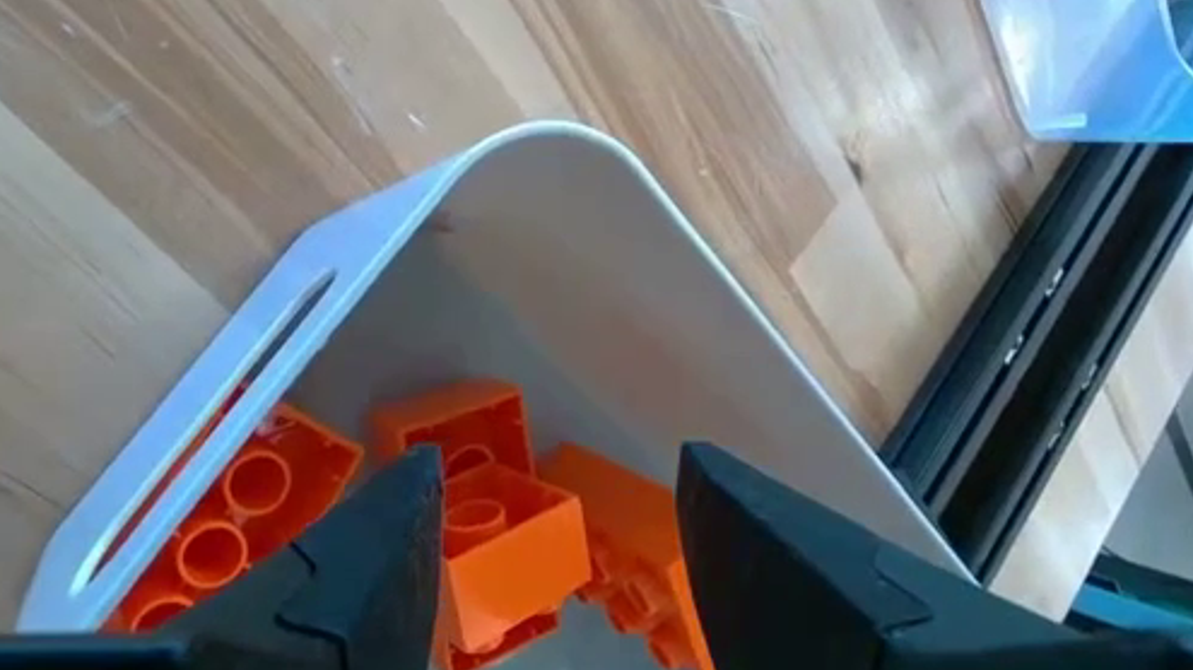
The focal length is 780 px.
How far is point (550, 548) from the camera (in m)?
0.153
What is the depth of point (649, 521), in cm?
17.0
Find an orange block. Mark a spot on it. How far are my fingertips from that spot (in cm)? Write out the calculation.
Where the fingertips would meet: at (570, 476), depth: about 10.9 cm
Orange block: at (642, 591), depth: about 16.3 cm
Ahead = object depth - fingertip depth = 16.3 - 10.9 = 5.4 cm
Right of the fingertips: about 2.0 cm
Down from the fingertips: about 3.3 cm
Straight-line distance = sqrt(ahead^2 + right^2 + down^2) = sqrt(5.4^2 + 2.0^2 + 3.3^2) = 6.6 cm
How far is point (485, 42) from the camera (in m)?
0.196
